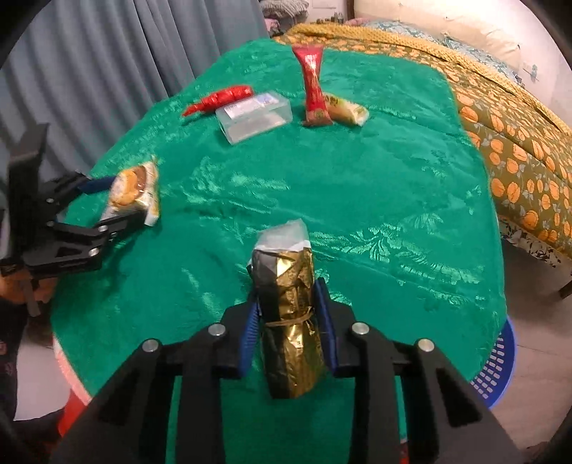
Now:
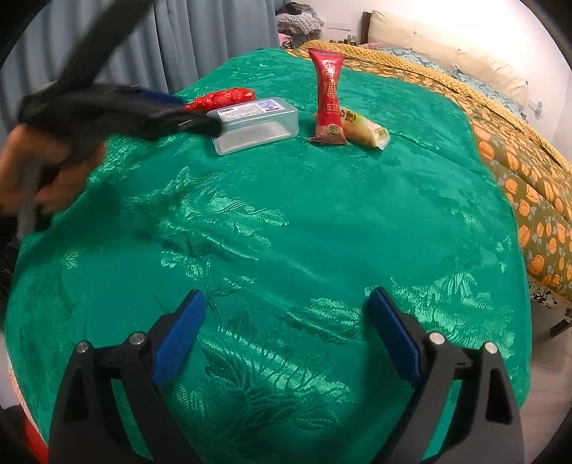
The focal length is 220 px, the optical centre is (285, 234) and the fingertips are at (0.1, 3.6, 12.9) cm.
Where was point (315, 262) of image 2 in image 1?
[311, 210]
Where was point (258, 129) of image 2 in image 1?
[259, 120]
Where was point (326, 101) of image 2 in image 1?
[311, 92]
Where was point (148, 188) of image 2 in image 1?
[178, 176]
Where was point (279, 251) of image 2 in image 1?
[285, 206]
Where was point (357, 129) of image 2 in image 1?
[339, 110]
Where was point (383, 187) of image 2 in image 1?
[362, 154]
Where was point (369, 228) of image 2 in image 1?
[351, 185]
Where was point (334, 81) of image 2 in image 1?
[316, 74]
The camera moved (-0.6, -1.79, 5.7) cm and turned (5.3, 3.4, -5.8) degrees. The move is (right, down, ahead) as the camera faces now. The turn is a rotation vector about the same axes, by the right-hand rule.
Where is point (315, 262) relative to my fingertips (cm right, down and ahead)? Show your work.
Same point in image 1: (311, 210)
Lens distortion: small
Corrected for the turn = (311, 210) rotated by (-5.3, -3.4, 5.8) degrees = (299, 233)
Disparity in y = 233 - 262 = -29 px
Pixels from centre = 233 - 234 = -1 px
Depth = (focal length × move down - pixels from centre × move ahead) / disparity = (220 × (-1.79) - (-1) × 5.7) / (-29) = (-393.8 - (-5.7)) / (-29) = -388.1 / (-29) = 13.4 cm
Right of the camera = (x - centre x) × depth / focal length = (315 - 285) × 13.4 / 220 = 1.8 cm
Down from the camera = (y - centre y) × depth / focal length = (262 - 234) × 13.4 / 220 = 1.7 cm
Offset = (right, down, depth) - fingertips = (1.8, 1.7, 13.4) - (0.1, 3.6, 12.9) = (1.7, -1.9, 0.5) cm
Would closing now pinch that exact spot? maybe
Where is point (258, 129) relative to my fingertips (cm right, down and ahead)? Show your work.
Same point in image 1: (259, 120)
Lens distortion: too large to triangulate
Depth by eye ≈ 20.2 cm
Right of the camera ≈ -2.8 cm
Down from the camera ≈ -10.7 cm
Offset = (right, down, depth) - fingertips = (-2.8, -10.7, 20.2) - (0.1, 3.6, 12.9) = (-2.9, -14.3, 7.3) cm
Would closing now pinch that exact spot? no
